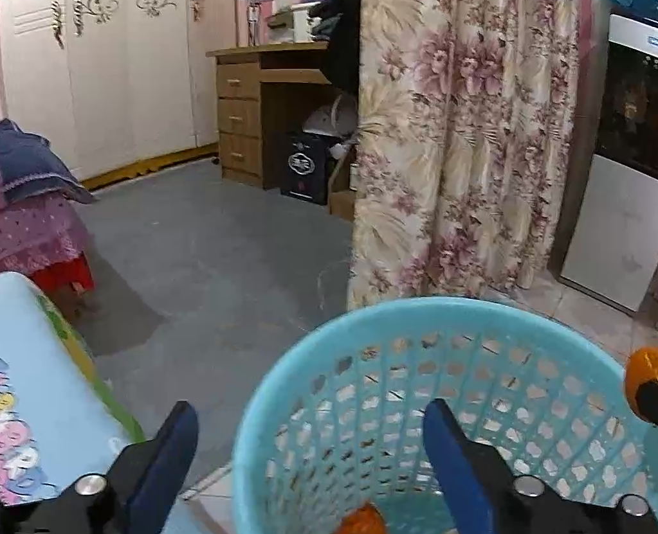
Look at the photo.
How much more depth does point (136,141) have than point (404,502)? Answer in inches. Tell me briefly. Roughly 73 inches farther from the camera.
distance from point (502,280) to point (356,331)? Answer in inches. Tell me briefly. Around 38 inches.
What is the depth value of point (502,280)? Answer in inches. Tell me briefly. 42 inches or so.
